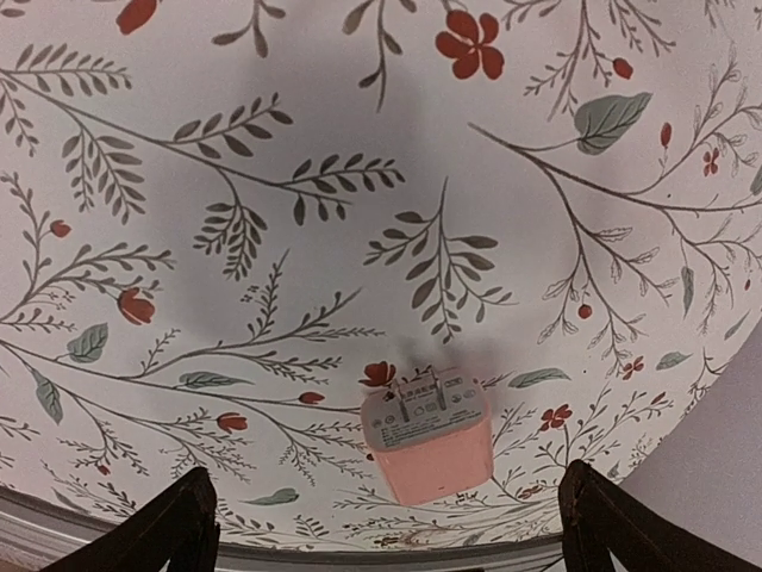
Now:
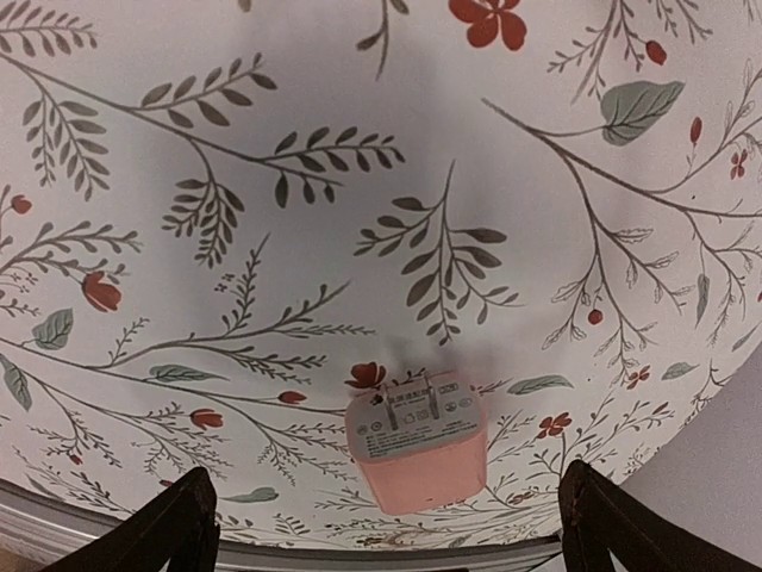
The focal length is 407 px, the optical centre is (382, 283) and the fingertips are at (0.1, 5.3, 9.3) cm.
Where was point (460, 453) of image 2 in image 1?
[467, 440]
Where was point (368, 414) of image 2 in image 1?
[381, 409]
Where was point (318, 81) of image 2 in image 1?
[328, 115]
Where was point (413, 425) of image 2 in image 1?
[423, 416]
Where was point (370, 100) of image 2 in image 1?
[373, 130]
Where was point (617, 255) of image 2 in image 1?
[600, 253]
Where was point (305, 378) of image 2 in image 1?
[323, 379]
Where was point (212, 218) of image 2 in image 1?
[238, 237]
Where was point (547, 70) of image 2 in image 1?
[524, 94]
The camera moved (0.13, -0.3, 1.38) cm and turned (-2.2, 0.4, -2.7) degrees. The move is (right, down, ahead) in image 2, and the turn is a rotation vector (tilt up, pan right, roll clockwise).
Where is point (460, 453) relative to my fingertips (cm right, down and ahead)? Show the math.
Same point in image 1: (467, 440)
Lens distortion: small
With the camera's turn undone = (467, 440) rotated by (2.2, -0.4, 2.7) degrees = (456, 426)
Parallax in y = 426 − 453 = -27 px
Pixels from centre = 426 − 283 = 143 px
Depth = (focal length × move down − pixels from centre × move ahead) ÷ parallax = (407 × (-0.3) − 143 × 1.38) ÷ (-27) = (-122.1 − 197.34) ÷ (-27) = -319.44 ÷ (-27) = 11.8 cm
Right of the camera ≈ 2.4 cm
Down from the camera ≈ 5.3 cm
From the fingertips = (right, down, depth) − fingertips = (2.4, 5.3, 11.8) − (0.1, 5.3, 9.3) = (2.3, 0.0, 2.5) cm
Would closing now pinch that exact spot? no
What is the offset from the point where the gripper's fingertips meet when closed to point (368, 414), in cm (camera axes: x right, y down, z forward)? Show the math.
Same point in image 1: (381, 409)
Lens distortion: small
With the camera's turn undone = (381, 409) rotated by (2.2, -0.4, 2.7) degrees = (373, 392)
Parallax in y = 392 − 414 = -22 px
Pixels from centre = 392 − 283 = 109 px
Depth = (focal length × move down − pixels from centre × move ahead) ÷ parallax = (407 × (-0.3) − 109 × 1.38) ÷ (-22) = (-122.1 − 150.42) ÷ (-22) = -272.52 ÷ (-22) = 12.4 cm
Right of the camera = (x − centre x) × depth ÷ focal length = (368 − 382) × 12.4 ÷ 407 = -0.4 cm
Down from the camera = (y − centre y) × depth ÷ focal length = (414 − 283) × 12.4 ÷ 407 = 4.0 cm
From the fingertips = (right, down, depth) − fingertips = (-0.4, 4.0, 12.4) − (0.1, 5.3, 9.3) = (-0.5, -1.3, 3.1) cm
Would closing now pinch that exact spot? no
